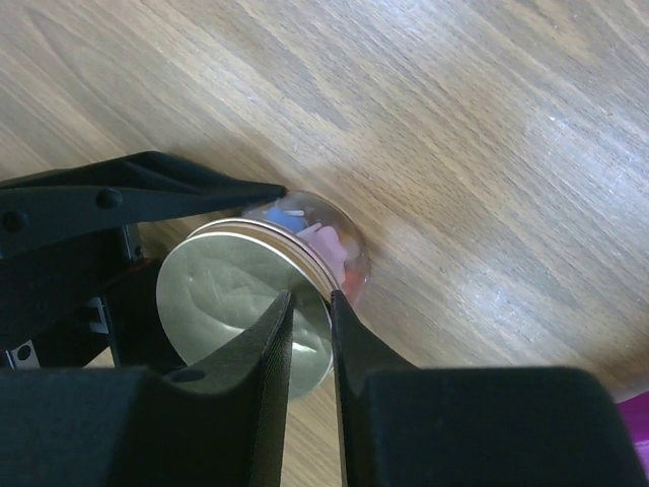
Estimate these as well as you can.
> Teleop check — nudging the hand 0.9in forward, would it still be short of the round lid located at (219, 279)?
No.
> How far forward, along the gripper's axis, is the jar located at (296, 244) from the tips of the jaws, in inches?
Roughly 0.7in ahead of the tips.
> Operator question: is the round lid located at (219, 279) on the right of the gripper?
No.
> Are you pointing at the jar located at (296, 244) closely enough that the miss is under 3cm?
Yes.
